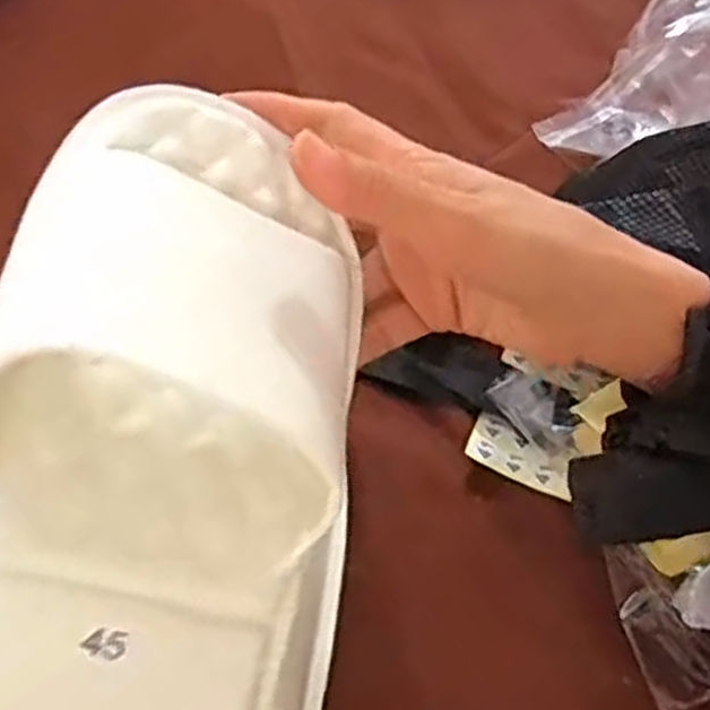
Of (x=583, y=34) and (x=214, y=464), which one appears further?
(x=583, y=34)

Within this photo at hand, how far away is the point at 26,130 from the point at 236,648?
1.303ft

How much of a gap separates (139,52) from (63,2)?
0.243 feet

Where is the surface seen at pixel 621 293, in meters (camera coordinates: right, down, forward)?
(0.087, -0.020, 0.278)

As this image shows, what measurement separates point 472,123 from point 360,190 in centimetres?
28.6

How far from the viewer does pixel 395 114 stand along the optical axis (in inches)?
21.61

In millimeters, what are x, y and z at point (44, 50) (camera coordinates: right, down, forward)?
(-198, -199, 590)

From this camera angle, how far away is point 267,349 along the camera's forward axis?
0.255 meters

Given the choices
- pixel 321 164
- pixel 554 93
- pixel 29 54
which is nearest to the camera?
pixel 321 164

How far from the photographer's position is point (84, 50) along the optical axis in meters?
0.591

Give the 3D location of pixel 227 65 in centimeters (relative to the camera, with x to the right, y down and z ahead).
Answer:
(-8.3, -19.3, 58.5)

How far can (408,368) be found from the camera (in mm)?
417

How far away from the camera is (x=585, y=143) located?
452mm

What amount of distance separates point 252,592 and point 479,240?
0.123 m

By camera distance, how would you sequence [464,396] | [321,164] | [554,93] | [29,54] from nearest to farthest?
[321,164]
[464,396]
[554,93]
[29,54]

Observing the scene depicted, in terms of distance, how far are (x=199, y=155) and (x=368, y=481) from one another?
160 mm

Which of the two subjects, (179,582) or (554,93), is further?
(554,93)

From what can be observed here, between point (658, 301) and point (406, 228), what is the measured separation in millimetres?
87

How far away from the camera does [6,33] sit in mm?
597

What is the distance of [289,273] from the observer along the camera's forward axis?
0.280 meters

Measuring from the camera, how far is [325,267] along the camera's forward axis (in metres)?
0.299

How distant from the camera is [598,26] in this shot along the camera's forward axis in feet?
1.770
